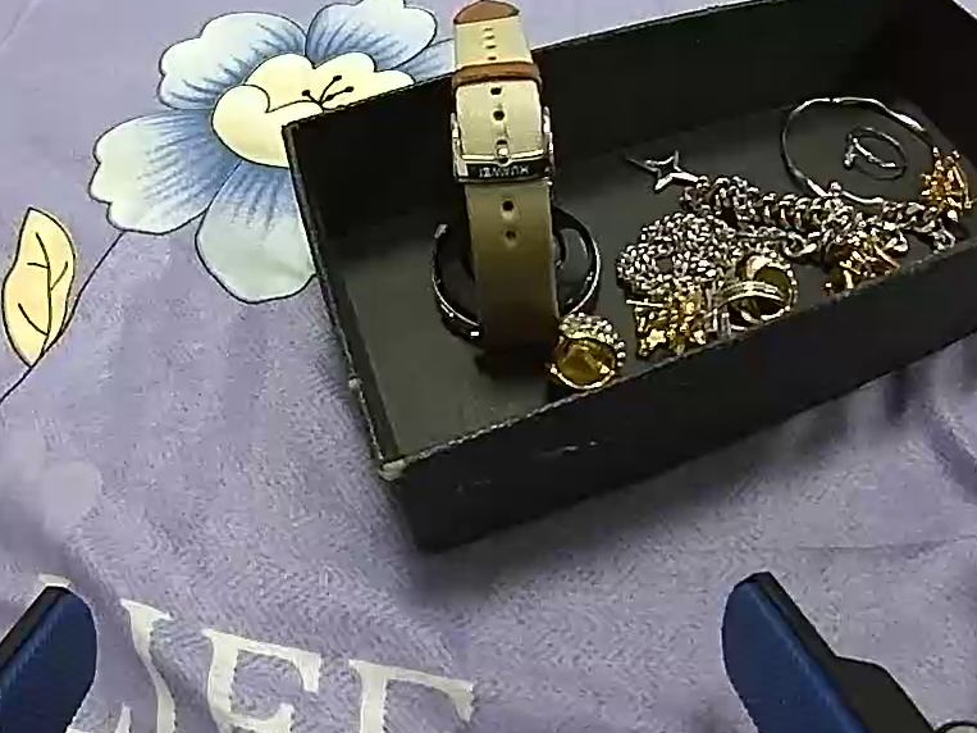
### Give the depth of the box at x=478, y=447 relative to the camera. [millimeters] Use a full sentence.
From the lens, the box at x=478, y=447 is about 126 mm away.

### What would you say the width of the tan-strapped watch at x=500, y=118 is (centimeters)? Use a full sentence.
The tan-strapped watch at x=500, y=118 measures 1.8 cm across.

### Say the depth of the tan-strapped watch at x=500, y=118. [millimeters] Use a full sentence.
The estimated depth of the tan-strapped watch at x=500, y=118 from the camera is 144 mm.

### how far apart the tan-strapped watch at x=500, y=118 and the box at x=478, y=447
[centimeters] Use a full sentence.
The estimated distance from the box at x=478, y=447 to the tan-strapped watch at x=500, y=118 is 6.3 cm.

